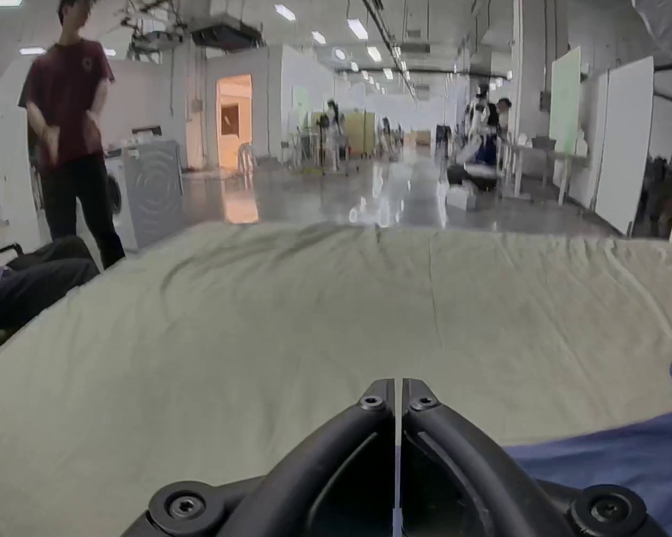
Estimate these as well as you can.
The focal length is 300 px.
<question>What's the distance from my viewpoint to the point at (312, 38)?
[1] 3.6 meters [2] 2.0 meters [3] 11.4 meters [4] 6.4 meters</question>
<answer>[4] 6.4 meters</answer>
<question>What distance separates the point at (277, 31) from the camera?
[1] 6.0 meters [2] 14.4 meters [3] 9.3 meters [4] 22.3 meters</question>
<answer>[1] 6.0 meters</answer>
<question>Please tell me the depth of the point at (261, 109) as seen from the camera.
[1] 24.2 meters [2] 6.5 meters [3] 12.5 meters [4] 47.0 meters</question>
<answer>[2] 6.5 meters</answer>
